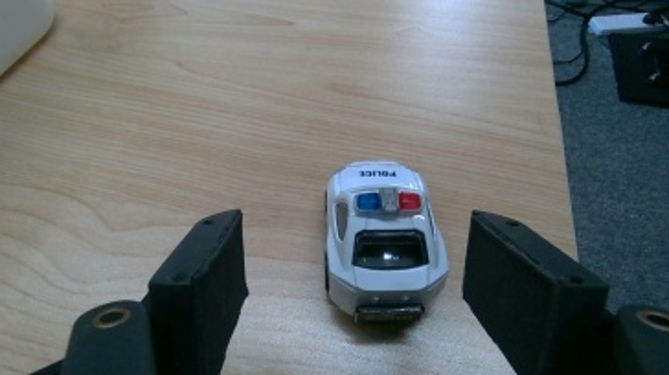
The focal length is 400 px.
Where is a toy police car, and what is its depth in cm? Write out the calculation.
Position in the image: (383, 243)
Opposite edges: (328, 241), (443, 241)
Apparent size = 443 − 328 = 115 px
Physical size ≈ 3.9 cm
Distance from the camera = focal length × physical size ÷ apparent size = 400 × 3.9 ÷ 115 = 13.6 cm
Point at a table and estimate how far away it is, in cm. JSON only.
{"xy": [162, 135], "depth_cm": 19.9}
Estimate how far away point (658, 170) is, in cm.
97.5
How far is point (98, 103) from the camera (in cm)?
21.3
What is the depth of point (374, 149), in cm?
19.0
